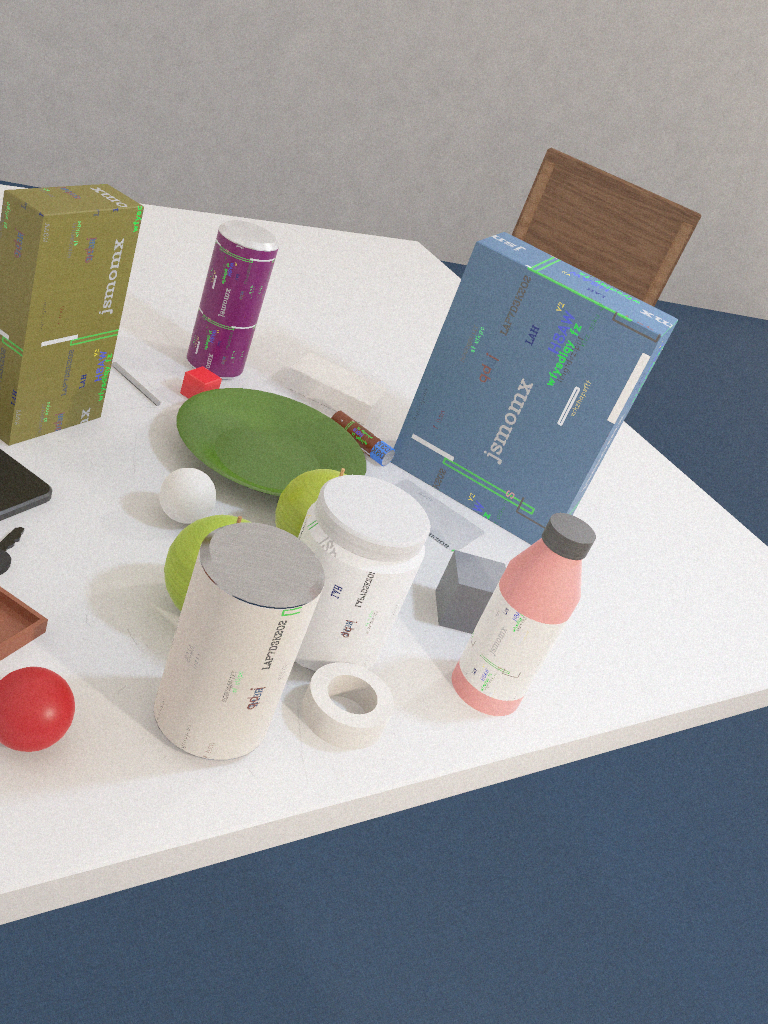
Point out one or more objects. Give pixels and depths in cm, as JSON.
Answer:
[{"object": "can", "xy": [236, 639], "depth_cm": 48.9}, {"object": "battery", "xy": [366, 439], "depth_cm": 86.5}]

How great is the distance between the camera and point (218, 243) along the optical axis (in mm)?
833

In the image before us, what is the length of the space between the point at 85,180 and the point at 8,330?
121.68 inches

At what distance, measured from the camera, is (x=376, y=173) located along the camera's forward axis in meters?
3.88

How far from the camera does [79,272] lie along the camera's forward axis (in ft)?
2.20

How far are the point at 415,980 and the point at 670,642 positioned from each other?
90.2cm

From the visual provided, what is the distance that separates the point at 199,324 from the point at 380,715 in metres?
0.44

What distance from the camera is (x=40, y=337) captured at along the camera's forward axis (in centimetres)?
67.5

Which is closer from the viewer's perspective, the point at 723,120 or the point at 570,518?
the point at 570,518

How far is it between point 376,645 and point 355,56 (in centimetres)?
341.5

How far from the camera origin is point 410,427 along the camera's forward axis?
2.803ft

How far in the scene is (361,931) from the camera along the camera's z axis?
1.49 metres

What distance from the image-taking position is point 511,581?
0.61 meters

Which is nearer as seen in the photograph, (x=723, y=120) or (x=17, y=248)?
(x=17, y=248)

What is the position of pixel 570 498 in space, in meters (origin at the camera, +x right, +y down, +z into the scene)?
(0.154, -0.011, 0.809)

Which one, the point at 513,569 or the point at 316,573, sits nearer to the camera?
the point at 316,573

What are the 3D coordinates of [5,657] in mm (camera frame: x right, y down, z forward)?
(-213, 82, 552)

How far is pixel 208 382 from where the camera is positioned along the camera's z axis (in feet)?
2.75
